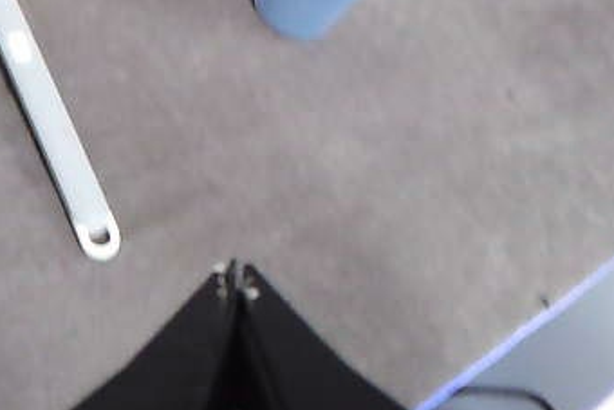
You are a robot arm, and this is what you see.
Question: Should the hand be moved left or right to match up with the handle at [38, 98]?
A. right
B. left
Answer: B

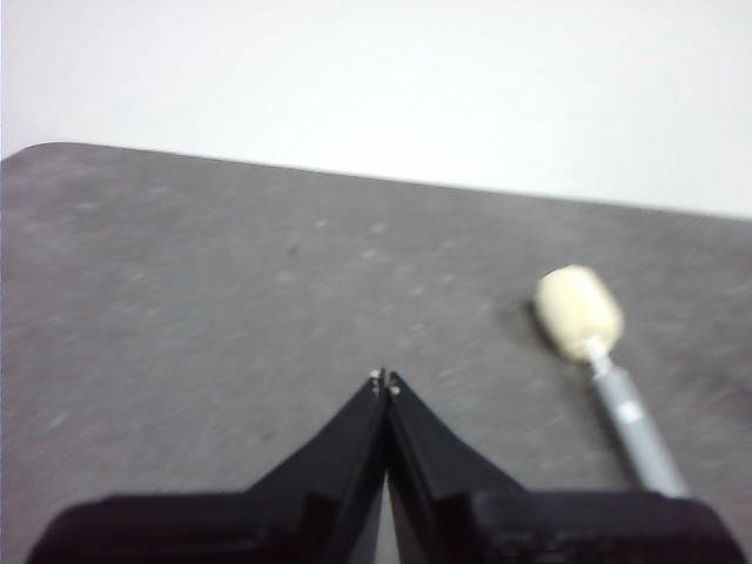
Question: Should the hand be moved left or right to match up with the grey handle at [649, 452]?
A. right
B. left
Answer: A

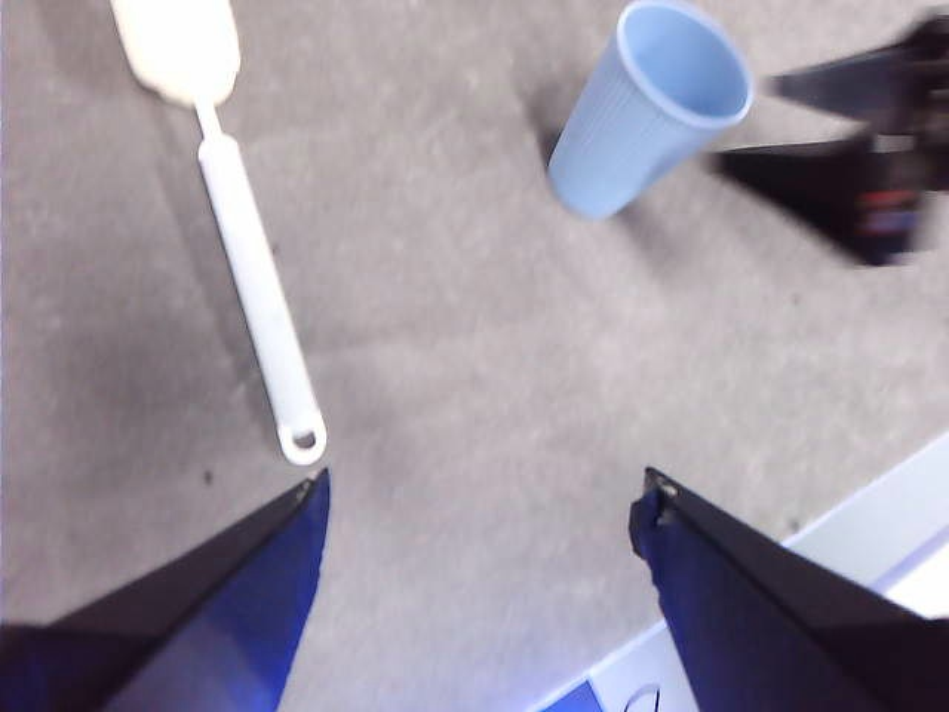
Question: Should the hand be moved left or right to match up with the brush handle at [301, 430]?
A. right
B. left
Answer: B

